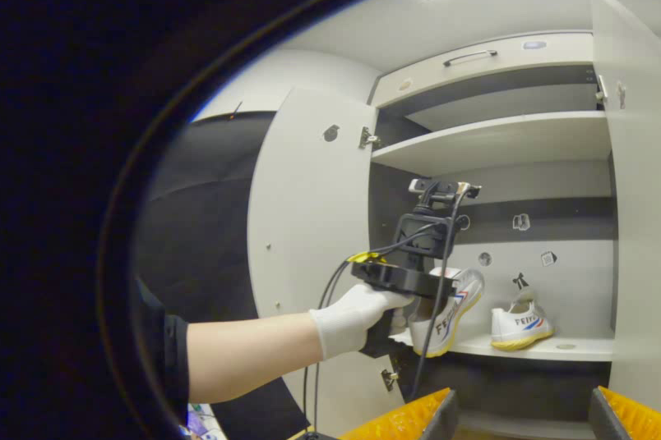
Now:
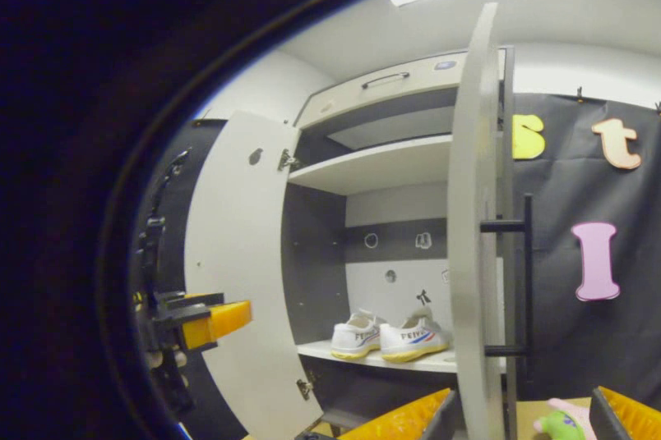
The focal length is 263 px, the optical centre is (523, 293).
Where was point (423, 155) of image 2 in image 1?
[527, 132]
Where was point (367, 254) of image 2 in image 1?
[458, 236]
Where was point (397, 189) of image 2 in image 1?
[488, 170]
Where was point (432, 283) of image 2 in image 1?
[532, 266]
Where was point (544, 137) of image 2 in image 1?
hidden
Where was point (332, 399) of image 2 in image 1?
[416, 387]
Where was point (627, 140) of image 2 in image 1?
out of view
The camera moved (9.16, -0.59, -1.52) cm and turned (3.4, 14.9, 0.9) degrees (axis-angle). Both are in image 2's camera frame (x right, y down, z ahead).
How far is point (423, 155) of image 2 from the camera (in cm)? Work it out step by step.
Match in image 1: (527, 132)
Lens distortion: too large to triangulate
Depth by eye ≈ 42.0 cm
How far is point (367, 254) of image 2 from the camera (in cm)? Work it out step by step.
Match in image 1: (458, 236)
Lens distortion: too large to triangulate
Depth by eye ≈ 65.9 cm
